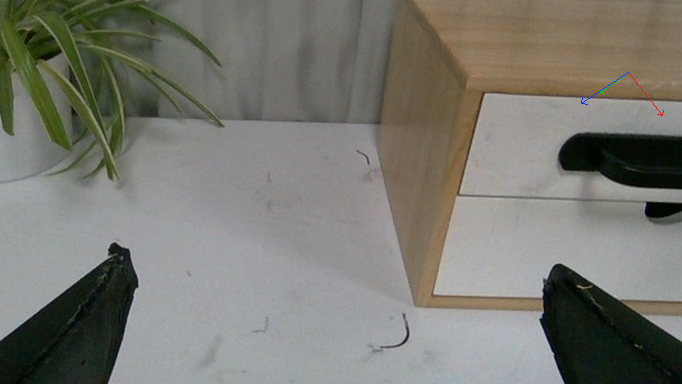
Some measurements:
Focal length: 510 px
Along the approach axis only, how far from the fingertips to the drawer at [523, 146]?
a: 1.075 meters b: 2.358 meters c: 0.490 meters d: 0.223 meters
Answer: d: 0.223 meters
